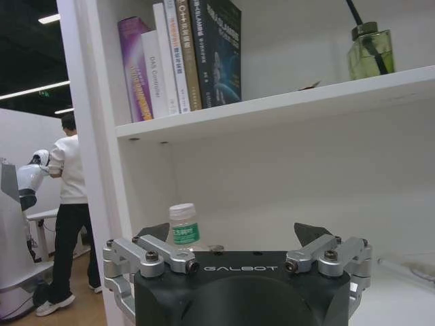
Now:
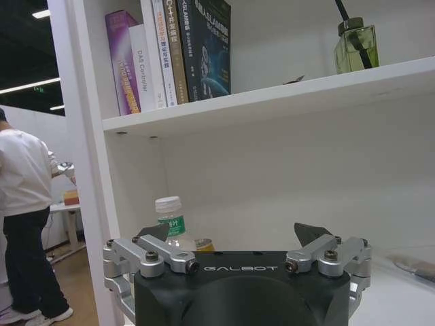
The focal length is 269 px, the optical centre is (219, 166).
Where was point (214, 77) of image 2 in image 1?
[226, 83]
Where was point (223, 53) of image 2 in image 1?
[234, 58]
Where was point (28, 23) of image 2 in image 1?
[34, 28]
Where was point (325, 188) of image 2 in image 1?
[337, 193]
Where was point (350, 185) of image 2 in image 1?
[363, 191]
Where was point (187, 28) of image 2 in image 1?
[200, 34]
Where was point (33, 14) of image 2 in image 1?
[39, 20]
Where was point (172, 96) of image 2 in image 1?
[185, 102]
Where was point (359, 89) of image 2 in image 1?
[376, 95]
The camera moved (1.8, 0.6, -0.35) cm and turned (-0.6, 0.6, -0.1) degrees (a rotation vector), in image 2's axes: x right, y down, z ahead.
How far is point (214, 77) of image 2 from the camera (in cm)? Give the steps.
In image 1: (226, 83)
Lens distortion: small
With the camera's turn undone = (226, 83) rotated by (0.6, -0.6, 0.1) degrees = (223, 80)
Parallax in x = 223 − 214 = 9 px, too small to triangulate
Estimated depth ≈ 53.8 cm
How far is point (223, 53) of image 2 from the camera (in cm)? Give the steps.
In image 1: (234, 58)
Lens distortion: small
With the camera's turn undone = (234, 58) rotated by (0.6, -0.6, 0.1) degrees = (231, 55)
Parallax in x = 231 − 223 = 8 px, too small to triangulate
Estimated depth ≈ 58.8 cm
